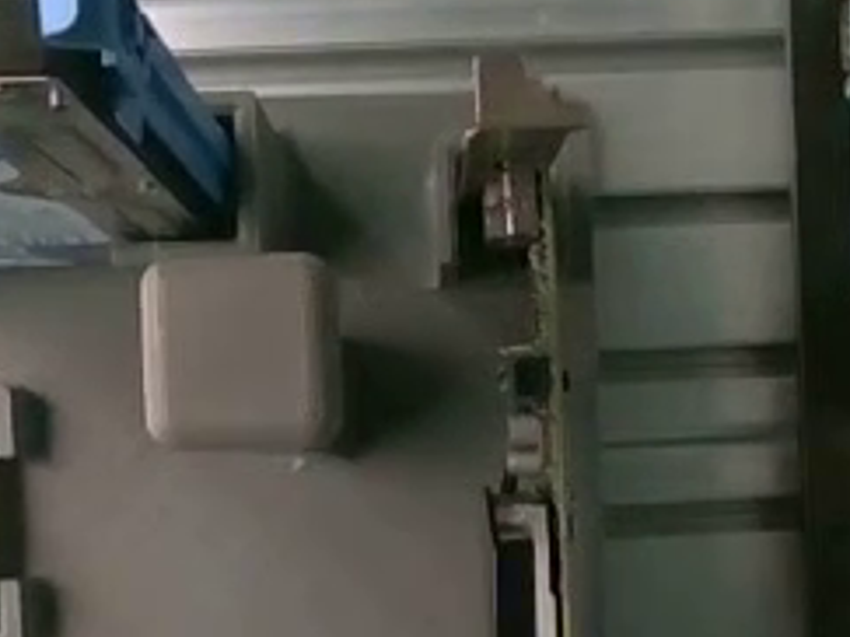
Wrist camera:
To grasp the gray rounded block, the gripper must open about 1.1 in.
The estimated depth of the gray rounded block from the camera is 8.2 in.
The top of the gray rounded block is 5.7 in above the table.
